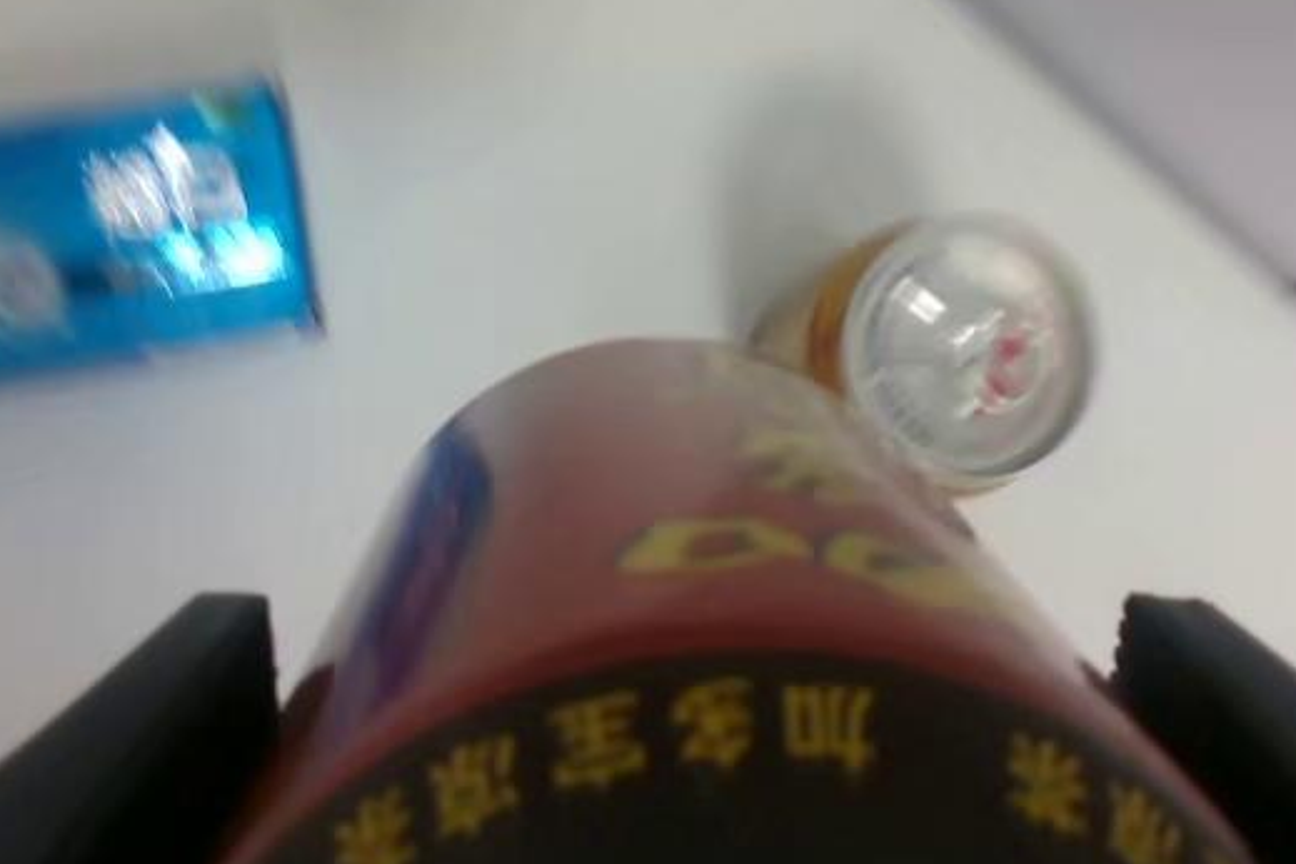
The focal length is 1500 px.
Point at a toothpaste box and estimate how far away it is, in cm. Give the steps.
Position in the image: (118, 228)
Endpoints: (47, 114), (89, 363)
Apparent size = √((89 - 47)² + (363 - 114)²) = 253 px
True size ≈ 6.0 cm
Depth = focal length · true size / apparent size = 1500 · 6.0 / 253 = 35.6 cm
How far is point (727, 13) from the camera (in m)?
0.429
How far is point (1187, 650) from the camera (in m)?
0.107
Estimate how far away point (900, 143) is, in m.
0.433
